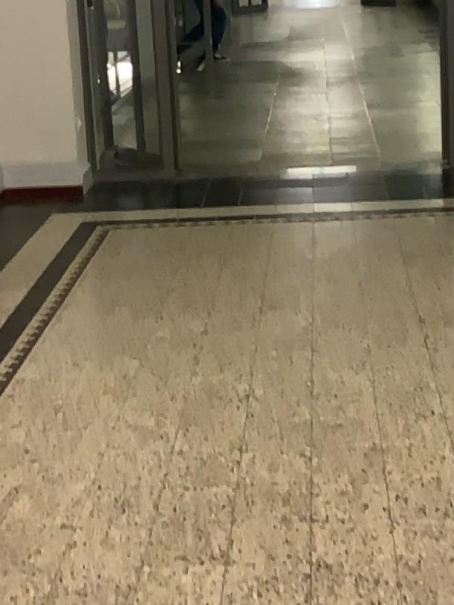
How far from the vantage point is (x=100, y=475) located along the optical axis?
11.4ft

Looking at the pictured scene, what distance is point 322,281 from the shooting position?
4.96m

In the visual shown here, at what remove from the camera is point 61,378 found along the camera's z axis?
4.16 meters

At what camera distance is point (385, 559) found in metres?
2.95

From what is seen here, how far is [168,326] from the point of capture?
4556mm

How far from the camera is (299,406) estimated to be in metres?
3.83
